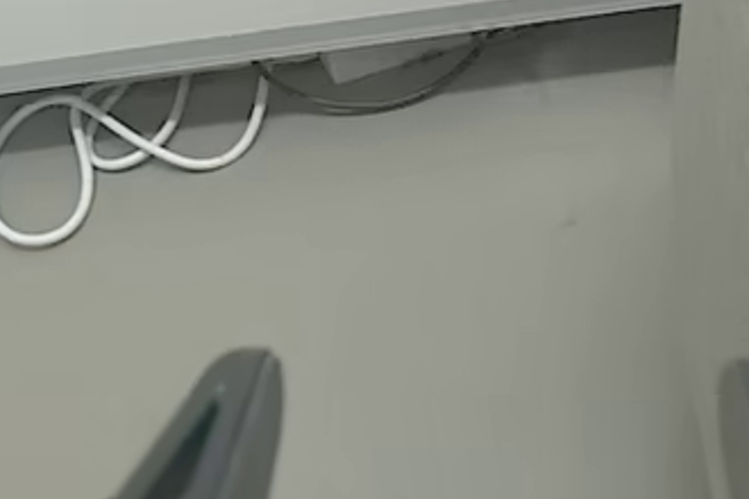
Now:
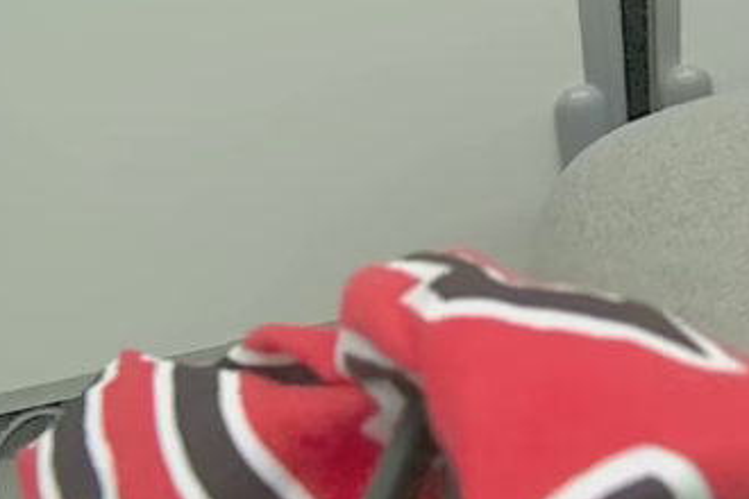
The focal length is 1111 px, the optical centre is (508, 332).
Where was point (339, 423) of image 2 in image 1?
moved
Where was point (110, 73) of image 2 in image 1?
out of view
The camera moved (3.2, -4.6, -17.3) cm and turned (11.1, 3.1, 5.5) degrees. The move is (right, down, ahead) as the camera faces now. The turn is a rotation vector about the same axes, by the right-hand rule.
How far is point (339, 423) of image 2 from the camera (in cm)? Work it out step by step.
In image 1: it moved, so can't triangulate
Estimated depth ≈ 9.9 cm
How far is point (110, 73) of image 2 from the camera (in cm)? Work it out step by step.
In image 1: out of view, so can't triangulate
Estimated depth ≈ 73.7 cm
